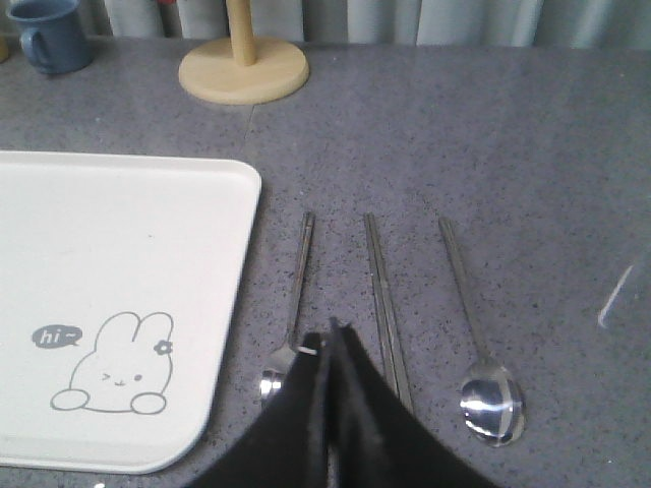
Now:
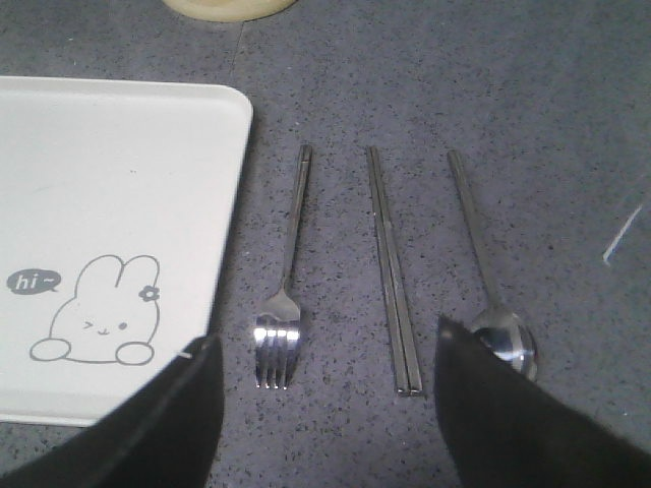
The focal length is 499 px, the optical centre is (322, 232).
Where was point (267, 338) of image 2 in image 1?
[272, 389]
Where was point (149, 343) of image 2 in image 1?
[162, 393]
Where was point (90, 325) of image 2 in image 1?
[107, 377]
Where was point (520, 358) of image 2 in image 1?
[509, 409]
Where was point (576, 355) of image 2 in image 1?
[561, 406]
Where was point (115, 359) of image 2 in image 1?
[130, 408]
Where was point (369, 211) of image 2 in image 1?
[367, 272]
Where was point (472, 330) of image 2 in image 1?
[463, 382]
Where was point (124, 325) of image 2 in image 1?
[139, 377]
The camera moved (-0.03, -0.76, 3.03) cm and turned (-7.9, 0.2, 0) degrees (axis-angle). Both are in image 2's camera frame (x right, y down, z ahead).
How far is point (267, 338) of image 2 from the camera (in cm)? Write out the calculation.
Match in image 1: (272, 389)
Lens distortion: small
Corrected for the turn = (272, 389) rotated by (7.9, -0.2, 0) degrees = (272, 316)
Parallax in y = 316 − 338 = -22 px
Pixels from centre = 316 − 232 = 84 px
Depth = (focal length × move down − pixels from centre × move ahead) ÷ parallax = (499 × (-0.76) − 84 × 3.03) ÷ (-22) = (-379.24 − 254.52) ÷ (-22) = -633.76 ÷ (-22) = 28.8 cm
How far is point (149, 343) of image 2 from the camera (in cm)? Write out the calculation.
Match in image 1: (162, 393)
Lens distortion: small
Corrected for the turn = (162, 393) rotated by (7.9, -0.2, 0) degrees = (166, 320)
Parallax in y = 320 − 343 = -23 px
Pixels from centre = 320 − 232 = 88 px
Depth = (focal length × move down − pixels from centre × move ahead) ÷ parallax = (499 × (-0.76) − 88 × 3.03) ÷ (-23) = (-379.24 − 266.64) ÷ (-23) = -645.88 ÷ (-23) = 28.1 cm
